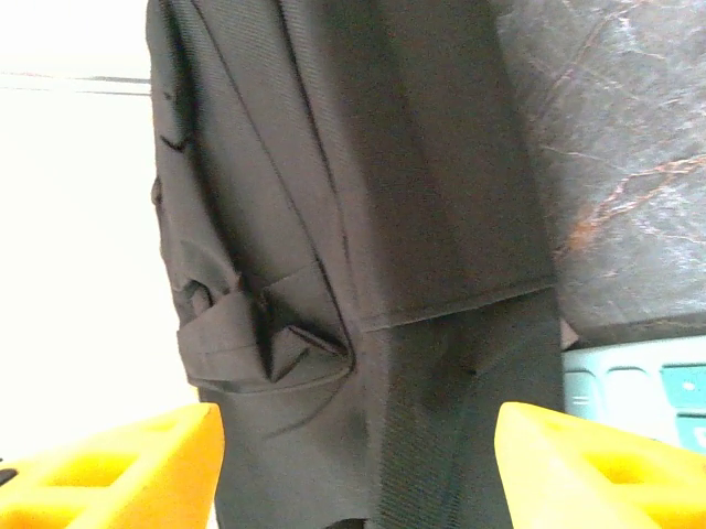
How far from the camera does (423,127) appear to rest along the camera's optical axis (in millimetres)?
143

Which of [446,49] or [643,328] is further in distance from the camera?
[643,328]

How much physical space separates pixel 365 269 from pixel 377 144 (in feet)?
0.128

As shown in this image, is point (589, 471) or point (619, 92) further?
point (619, 92)

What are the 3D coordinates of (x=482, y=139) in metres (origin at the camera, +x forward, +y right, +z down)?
(0.151, 0.044, -0.043)

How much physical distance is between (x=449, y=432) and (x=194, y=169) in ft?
0.524

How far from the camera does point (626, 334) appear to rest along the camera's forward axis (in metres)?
0.179

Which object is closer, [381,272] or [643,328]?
[381,272]

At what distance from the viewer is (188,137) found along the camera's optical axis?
0.201 metres

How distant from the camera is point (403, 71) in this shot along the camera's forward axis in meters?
0.144

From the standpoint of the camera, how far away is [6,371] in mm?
541

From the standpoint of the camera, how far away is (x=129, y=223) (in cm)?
63.5

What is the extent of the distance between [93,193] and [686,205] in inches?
26.92

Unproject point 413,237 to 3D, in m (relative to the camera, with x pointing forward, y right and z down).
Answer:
(0.132, 0.017, -0.007)

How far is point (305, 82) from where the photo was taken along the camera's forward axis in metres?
0.137

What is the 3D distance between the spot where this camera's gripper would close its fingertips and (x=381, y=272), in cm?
4.6

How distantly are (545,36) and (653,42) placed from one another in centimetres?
4.6

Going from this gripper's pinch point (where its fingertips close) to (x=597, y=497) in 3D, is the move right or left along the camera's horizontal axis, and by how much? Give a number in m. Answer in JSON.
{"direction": "right", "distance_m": 0.032}

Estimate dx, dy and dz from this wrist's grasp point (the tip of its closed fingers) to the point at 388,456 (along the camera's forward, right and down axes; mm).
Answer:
(28, 8, 20)

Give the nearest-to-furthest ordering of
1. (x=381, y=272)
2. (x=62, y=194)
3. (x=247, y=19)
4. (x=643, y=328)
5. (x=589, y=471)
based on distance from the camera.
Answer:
(x=589, y=471)
(x=381, y=272)
(x=247, y=19)
(x=643, y=328)
(x=62, y=194)

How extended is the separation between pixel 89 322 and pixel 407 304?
61.0 centimetres

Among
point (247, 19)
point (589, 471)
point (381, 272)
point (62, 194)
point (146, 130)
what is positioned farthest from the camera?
point (146, 130)

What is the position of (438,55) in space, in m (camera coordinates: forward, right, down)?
(0.151, 0.028, -0.072)

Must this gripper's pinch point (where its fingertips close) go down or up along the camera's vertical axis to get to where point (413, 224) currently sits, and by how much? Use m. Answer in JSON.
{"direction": "up", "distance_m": 0.047}

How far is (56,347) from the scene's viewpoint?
571mm

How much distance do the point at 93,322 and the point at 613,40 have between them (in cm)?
65.7

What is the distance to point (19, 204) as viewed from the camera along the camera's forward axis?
0.570 m
